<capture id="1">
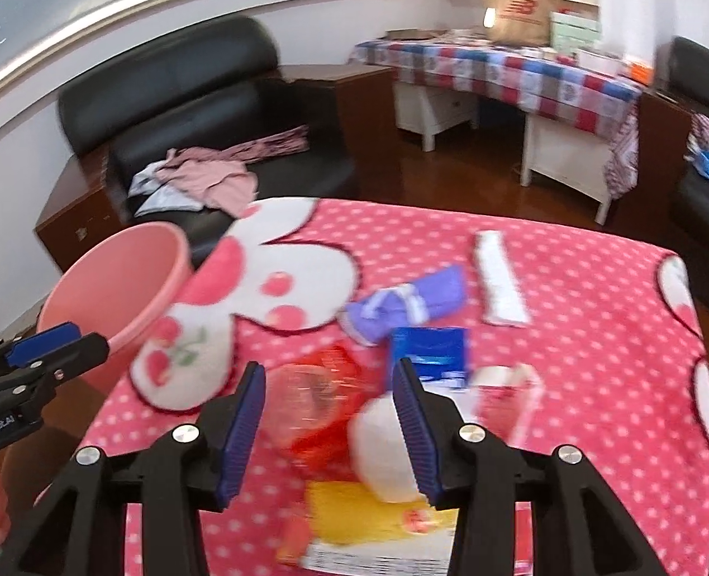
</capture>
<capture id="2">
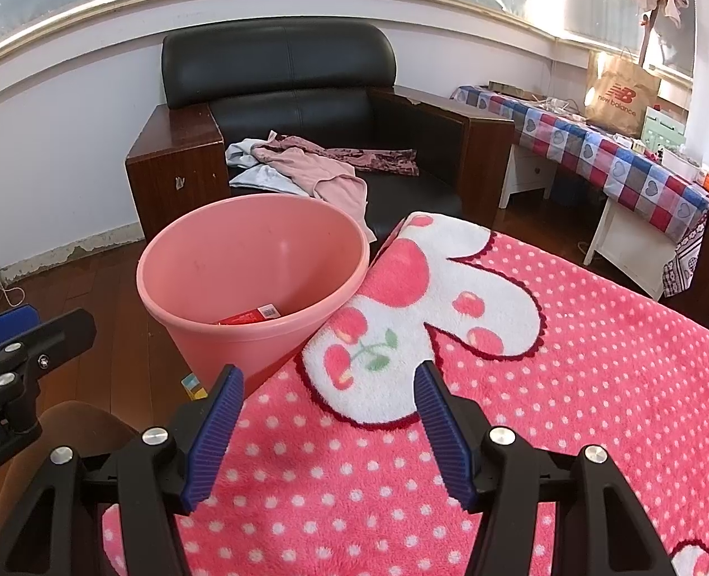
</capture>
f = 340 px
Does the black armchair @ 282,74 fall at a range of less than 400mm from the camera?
No.
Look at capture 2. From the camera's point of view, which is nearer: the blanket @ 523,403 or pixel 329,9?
The blanket @ 523,403.
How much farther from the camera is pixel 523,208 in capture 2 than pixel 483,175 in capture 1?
233mm.
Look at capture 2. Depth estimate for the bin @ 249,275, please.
About 439mm.
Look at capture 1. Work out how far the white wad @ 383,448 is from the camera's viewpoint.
About 142mm.
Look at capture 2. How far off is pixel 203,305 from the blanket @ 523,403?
About 367mm.
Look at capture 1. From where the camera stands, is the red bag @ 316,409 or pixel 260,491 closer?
Pixel 260,491.
